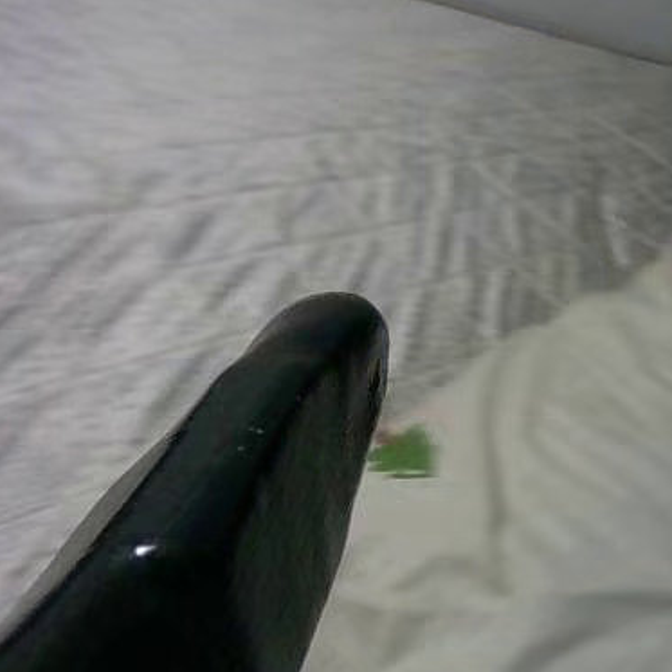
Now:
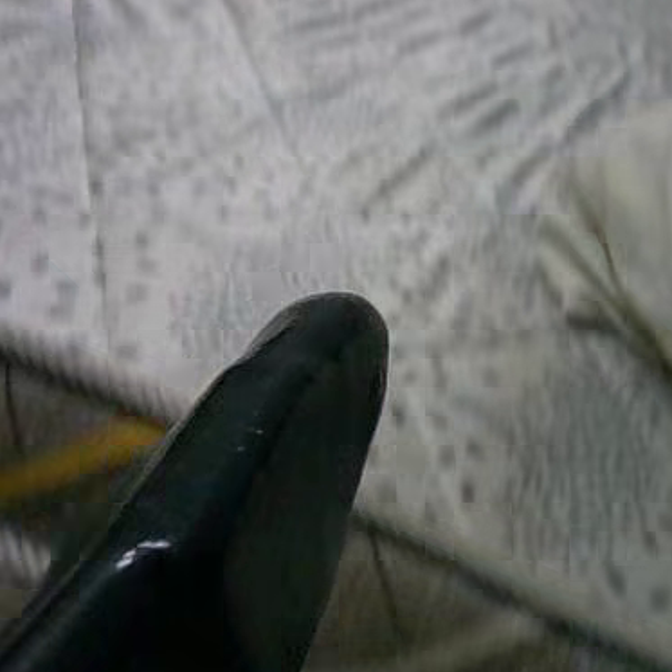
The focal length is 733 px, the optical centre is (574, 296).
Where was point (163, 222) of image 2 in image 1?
out of view
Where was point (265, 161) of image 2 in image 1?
out of view
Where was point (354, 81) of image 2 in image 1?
[32, 422]
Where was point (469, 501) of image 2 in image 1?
out of view
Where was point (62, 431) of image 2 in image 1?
out of view
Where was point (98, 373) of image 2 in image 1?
out of view
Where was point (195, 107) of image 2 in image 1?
out of view
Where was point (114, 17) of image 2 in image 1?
out of view
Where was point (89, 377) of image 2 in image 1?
out of view
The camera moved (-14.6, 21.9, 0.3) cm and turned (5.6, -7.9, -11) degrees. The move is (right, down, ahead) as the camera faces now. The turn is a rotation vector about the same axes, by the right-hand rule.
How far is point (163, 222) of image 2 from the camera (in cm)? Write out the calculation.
Match in image 1: out of view, so can't triangulate
Depth by eye ≈ 33.2 cm
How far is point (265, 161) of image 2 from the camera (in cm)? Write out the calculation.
Match in image 1: out of view, so can't triangulate
Depth by eye ≈ 39.9 cm
